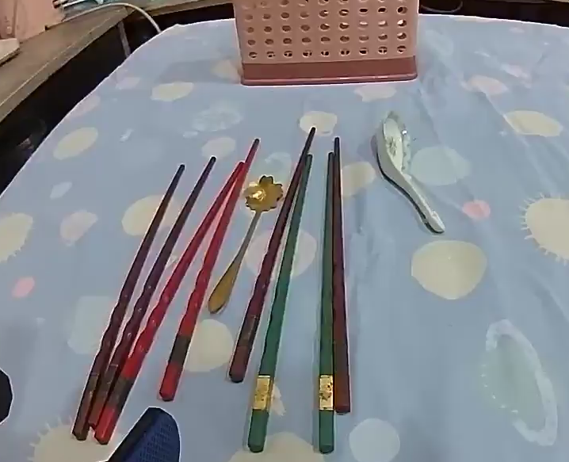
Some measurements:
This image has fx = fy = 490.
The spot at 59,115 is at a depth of 0.808 m.
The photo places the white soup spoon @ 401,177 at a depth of 0.344 m.
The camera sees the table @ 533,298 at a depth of 0.255 m.
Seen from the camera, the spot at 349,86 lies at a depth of 0.472 m.
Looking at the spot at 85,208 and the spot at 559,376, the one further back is the spot at 85,208.
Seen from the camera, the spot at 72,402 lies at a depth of 0.255 m.
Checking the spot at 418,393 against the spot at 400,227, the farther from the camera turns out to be the spot at 400,227.
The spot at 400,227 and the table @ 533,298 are 0.098 m apart.
